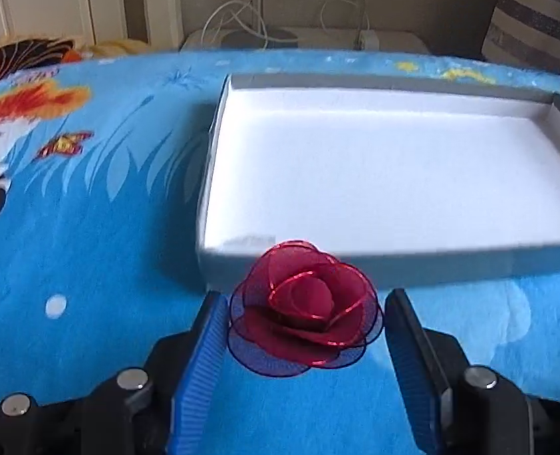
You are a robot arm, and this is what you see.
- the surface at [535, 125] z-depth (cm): 30.5
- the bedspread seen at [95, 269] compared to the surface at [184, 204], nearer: bedspread seen at [95, 269]
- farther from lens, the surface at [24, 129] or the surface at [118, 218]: surface at [24, 129]
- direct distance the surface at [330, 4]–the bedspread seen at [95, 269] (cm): 79.8
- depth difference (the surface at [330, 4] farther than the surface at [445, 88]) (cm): 49.4
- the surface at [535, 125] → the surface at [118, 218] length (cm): 34.1
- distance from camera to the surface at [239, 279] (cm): 18.3
